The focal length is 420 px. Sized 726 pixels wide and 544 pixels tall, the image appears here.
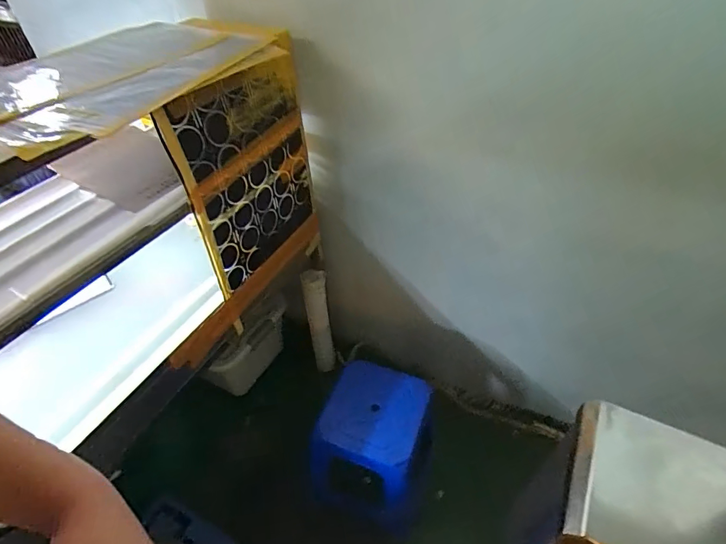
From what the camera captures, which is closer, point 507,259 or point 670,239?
point 670,239

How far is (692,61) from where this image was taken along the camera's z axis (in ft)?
2.777

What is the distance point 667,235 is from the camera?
1091mm

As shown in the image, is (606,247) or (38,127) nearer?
(38,127)

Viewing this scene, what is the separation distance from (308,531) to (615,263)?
4.551 ft

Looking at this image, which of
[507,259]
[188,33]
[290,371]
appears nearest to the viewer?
[188,33]

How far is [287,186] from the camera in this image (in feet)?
3.471

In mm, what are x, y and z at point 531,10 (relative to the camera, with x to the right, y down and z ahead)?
(322, -500, 800)

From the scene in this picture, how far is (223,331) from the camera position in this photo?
102.6 centimetres

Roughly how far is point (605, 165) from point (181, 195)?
1.016m

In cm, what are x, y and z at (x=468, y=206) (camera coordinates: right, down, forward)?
(32.3, -20.1, 127.7)

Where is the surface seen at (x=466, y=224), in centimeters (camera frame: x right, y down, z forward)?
(32.5, -14.9, 131.4)

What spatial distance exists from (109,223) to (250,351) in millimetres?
744

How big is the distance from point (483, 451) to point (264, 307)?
92.5cm

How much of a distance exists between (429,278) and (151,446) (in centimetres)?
121.6

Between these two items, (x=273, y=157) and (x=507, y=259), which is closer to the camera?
(x=273, y=157)

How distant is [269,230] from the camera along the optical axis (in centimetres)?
105.2

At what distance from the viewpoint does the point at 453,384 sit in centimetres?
156.2

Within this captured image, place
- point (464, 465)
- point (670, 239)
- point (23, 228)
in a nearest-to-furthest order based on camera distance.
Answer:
1. point (23, 228)
2. point (670, 239)
3. point (464, 465)

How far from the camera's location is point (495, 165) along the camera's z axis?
116.1 centimetres

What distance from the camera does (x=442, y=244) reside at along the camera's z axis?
1.378m

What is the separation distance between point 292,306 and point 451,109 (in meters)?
0.920

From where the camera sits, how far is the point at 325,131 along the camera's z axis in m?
1.077
